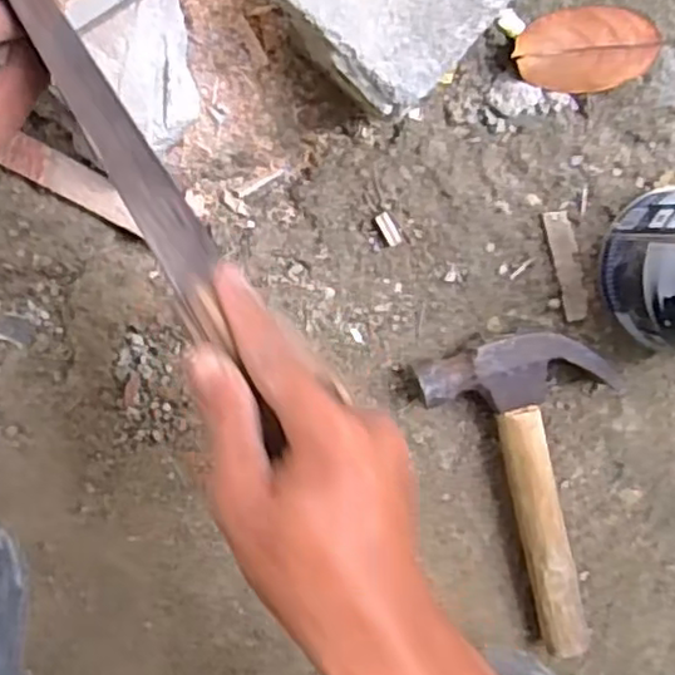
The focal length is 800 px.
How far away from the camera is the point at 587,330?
1.819ft

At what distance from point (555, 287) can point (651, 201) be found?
8.0 cm

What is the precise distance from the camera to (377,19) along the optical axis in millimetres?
418

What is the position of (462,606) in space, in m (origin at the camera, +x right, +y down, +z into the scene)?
(0.081, 0.179, 0.563)

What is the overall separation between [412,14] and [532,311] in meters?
0.22

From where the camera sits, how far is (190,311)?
0.32 m

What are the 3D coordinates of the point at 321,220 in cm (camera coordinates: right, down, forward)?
(-1.2, -7.8, 51.3)

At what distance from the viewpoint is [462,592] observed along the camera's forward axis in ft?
1.84

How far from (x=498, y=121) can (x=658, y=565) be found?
331 millimetres

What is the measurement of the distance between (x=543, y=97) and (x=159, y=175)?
29.4cm

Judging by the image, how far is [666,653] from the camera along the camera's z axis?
605 millimetres

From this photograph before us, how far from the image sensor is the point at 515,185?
0.53 metres

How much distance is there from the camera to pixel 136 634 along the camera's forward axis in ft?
1.71

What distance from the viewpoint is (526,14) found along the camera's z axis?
51.1 centimetres

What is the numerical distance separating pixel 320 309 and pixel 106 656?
0.857 ft

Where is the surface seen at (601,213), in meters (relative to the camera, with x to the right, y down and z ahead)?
(0.175, -0.085, 0.545)

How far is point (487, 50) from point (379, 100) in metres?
0.13

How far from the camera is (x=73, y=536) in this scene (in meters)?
0.50
